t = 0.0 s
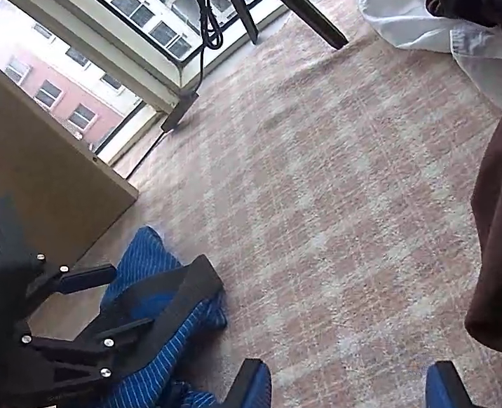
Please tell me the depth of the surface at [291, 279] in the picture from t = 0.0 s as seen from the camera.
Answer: 0.298 meters
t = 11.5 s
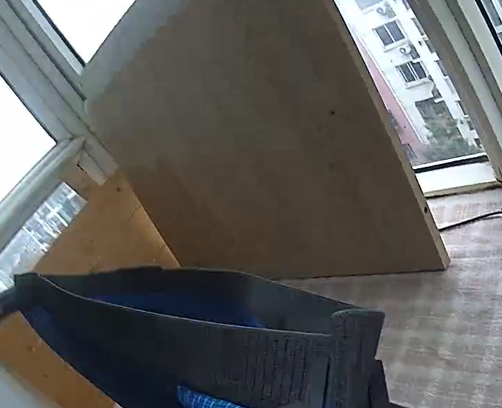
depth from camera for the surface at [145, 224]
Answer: 0.959 meters
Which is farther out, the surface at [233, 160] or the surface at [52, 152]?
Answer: the surface at [52, 152]
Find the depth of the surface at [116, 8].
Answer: 0.760 meters
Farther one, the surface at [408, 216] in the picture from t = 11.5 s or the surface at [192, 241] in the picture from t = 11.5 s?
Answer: the surface at [192, 241] in the picture from t = 11.5 s
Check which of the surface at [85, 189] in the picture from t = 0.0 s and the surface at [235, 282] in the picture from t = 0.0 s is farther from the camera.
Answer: the surface at [85, 189] in the picture from t = 0.0 s
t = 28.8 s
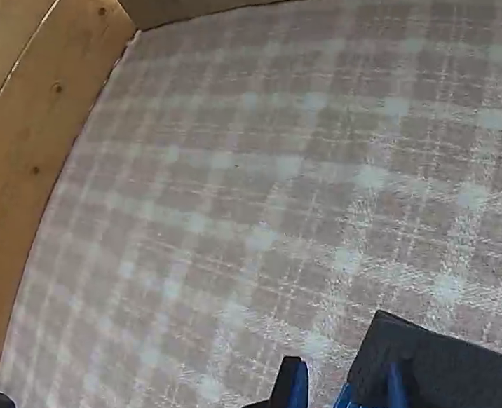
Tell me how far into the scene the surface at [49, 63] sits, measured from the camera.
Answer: 0.387 meters
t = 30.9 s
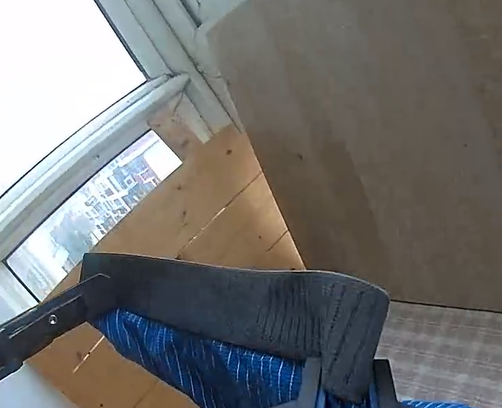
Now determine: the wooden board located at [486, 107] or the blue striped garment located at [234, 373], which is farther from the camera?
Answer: the wooden board
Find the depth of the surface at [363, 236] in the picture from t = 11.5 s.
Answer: 0.533 meters
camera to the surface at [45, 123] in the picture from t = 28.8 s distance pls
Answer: 0.390 meters
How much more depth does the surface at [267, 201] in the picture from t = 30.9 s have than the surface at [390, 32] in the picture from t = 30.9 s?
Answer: 0.359 meters
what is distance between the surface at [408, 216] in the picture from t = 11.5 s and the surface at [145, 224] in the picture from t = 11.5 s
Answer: 0.646 meters
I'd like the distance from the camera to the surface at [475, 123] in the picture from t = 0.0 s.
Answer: 0.251 meters
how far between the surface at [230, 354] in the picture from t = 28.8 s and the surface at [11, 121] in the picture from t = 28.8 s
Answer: 0.319 meters
